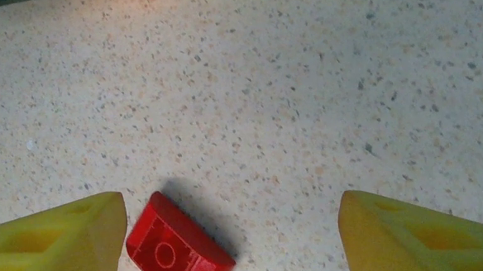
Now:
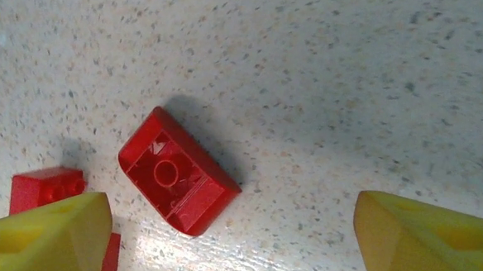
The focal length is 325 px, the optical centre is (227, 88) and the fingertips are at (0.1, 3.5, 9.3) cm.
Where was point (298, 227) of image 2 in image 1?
out of view
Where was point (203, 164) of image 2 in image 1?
[195, 243]
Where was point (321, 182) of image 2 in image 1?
[305, 247]
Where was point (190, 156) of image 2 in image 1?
[182, 237]
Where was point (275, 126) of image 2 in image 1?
[258, 198]
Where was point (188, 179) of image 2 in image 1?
[183, 259]
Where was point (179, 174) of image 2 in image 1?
[176, 255]
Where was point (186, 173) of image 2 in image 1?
[181, 253]
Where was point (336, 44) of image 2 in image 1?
[297, 117]
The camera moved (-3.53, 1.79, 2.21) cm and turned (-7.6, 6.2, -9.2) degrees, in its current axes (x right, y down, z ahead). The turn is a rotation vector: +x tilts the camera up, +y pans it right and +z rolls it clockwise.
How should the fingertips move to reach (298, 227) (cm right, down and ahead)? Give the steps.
Match in image 1: out of view, so can't triangulate
Depth by eye ≈ 15.6 cm
Right of the camera = (x - centre x) · depth / focal length = (298 - 227) · 15.6 / 325 = 3.4 cm
Down from the camera = (y - centre y) · depth / focal length = (227 - 88) · 15.6 / 325 = 6.7 cm
Offset = (right, down, depth) - fingertips = (3.4, 6.7, 15.6) - (0.1, 3.5, 9.3) = (3.3, 3.2, 6.3) cm
Between the fingers? no
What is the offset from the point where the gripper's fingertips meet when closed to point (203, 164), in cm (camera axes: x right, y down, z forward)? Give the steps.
Match in image 1: (195, 243)
Lens distortion: small
With the camera's turn undone = (195, 243) rotated by (7.6, -6.2, 9.2) degrees = (141, 186)
Parallax in x = 141 - 203 = -62 px
Pixels from centre = 141 - 227 = -86 px
Depth = (focal length · move right - pixels from centre · move ahead) / parallax = (325 · (-3.53) - (-86) · 2.21) / (-62) = (-1147.25 - (-190.06)) / (-62) = -957.19 / (-62) = 15.4 cm
Right of the camera = (x - centre x) · depth / focal length = (203 - 227) · 15.4 / 325 = -1.1 cm
Down from the camera = (y - centre y) · depth / focal length = (164 - 88) · 15.4 / 325 = 3.6 cm
Offset = (right, down, depth) - fingertips = (-1.1, 3.6, 15.4) - (0.1, 3.5, 9.3) = (-1.2, 0.1, 6.1) cm
Between the fingers? no
